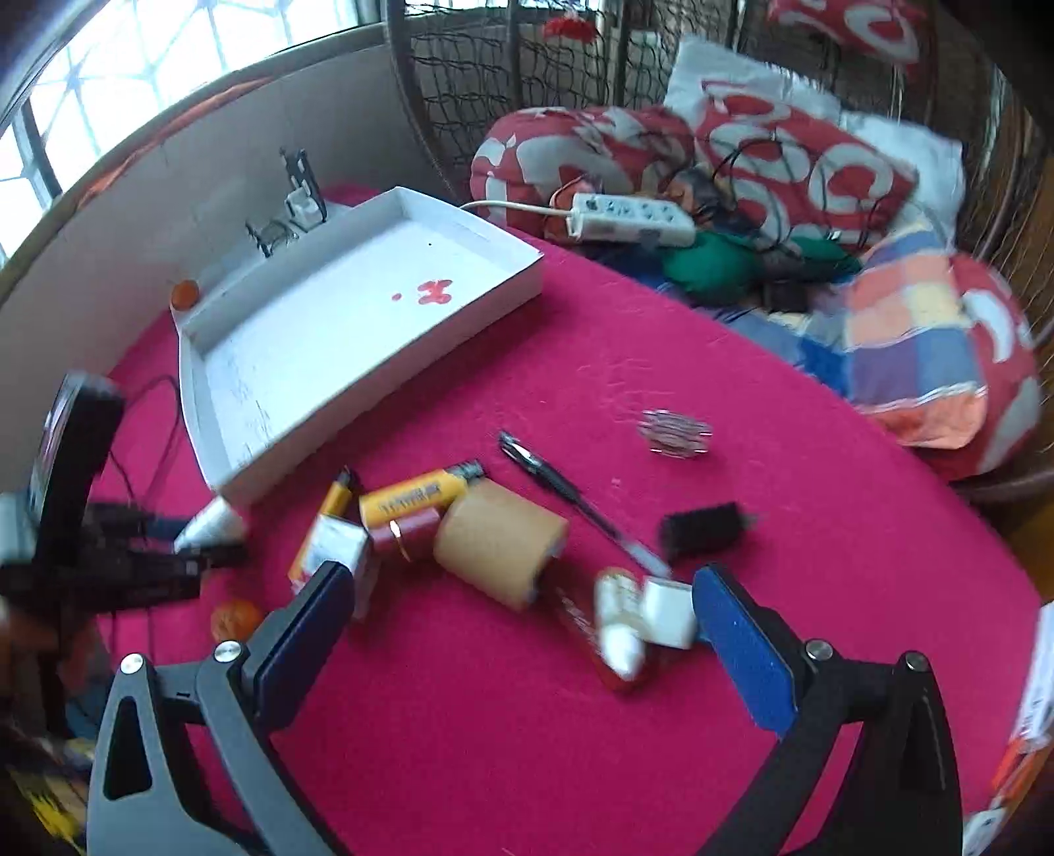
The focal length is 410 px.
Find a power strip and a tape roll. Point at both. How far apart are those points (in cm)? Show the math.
Power strip: at (598, 215), depth ≈ 35.2 cm
Tape roll: at (495, 539), depth ≈ 18.0 cm
Offset in the image plane ≈ 28.3 cm
Depth offset = 35.2 − 18.0 = 17.2 cm
Distance = √(offset in the image plane² + depth offset²) = √(28.3² + 17.2²) = 33.1 cm
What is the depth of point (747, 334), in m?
0.339
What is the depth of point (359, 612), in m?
0.203
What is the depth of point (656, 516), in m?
0.227
